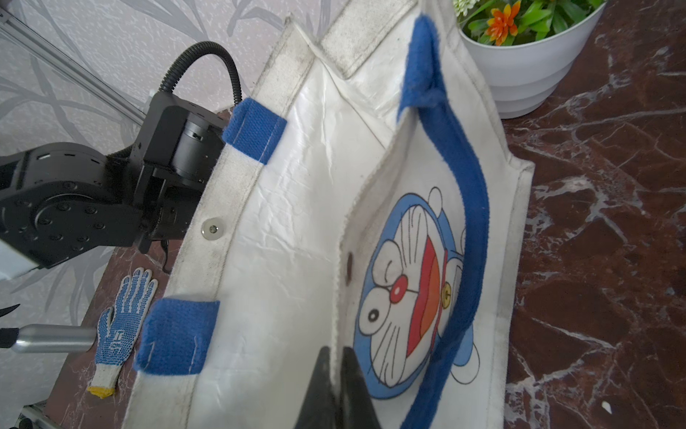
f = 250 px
I want to know how far the spot at pixel x=342, y=16 is from the spot at pixel x=615, y=265. I need it in cm. Format: JSON
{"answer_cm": 32.0}

Give me the range from the camera to the spot at pixel x=330, y=71. I need it in cm. Format: JSON
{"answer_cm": 16.8}

Check whether the spot at pixel x=615, y=265 lies at a greater depth than the spot at pixel x=342, y=16. Format: JSON
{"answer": true}

Give me the depth of the spot at pixel x=604, y=166. I need it in cm. Format: JSON
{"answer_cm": 28.1}

Depth-wise, which is further back, the spot at pixel x=362, y=32 or the spot at pixel x=534, y=99? Format: JSON
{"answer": "spot at pixel x=534, y=99"}

What depth does the camera see the spot at pixel x=93, y=168 at? I need it in cm. Format: JSON
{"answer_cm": 19.1}

